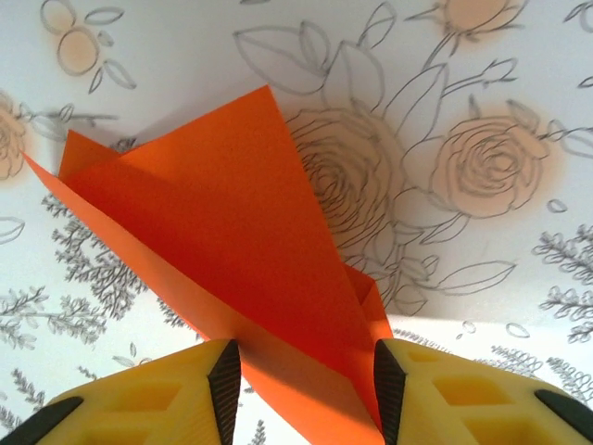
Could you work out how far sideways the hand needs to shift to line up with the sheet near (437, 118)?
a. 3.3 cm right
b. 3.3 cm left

a.

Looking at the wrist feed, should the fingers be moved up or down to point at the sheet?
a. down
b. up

b.

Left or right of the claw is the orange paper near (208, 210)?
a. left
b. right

a.

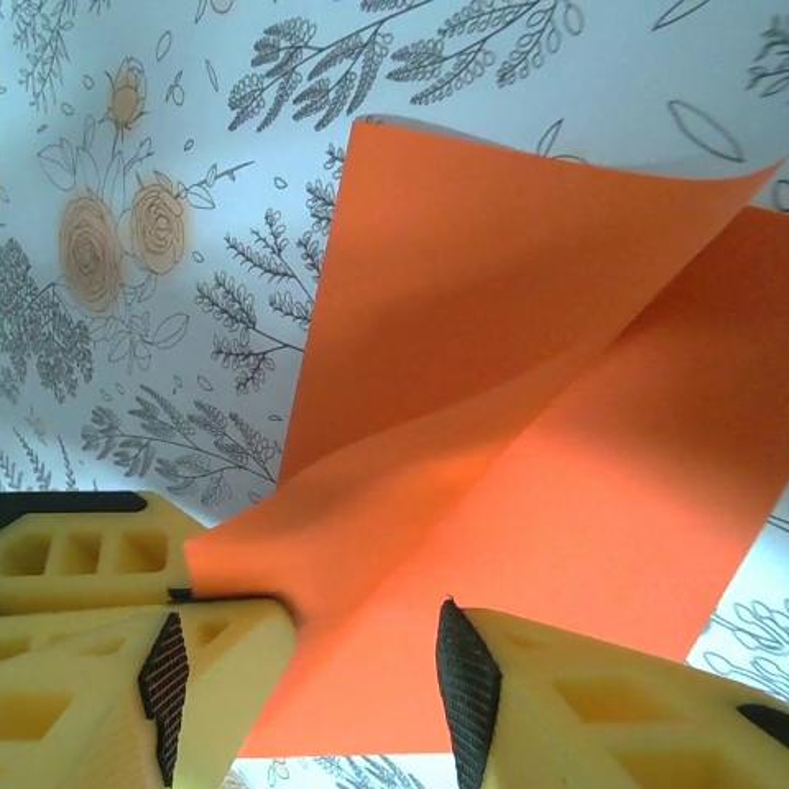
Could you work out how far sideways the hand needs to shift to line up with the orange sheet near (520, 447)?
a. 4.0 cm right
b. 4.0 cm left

a.

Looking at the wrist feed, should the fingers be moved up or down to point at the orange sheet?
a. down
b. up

b.

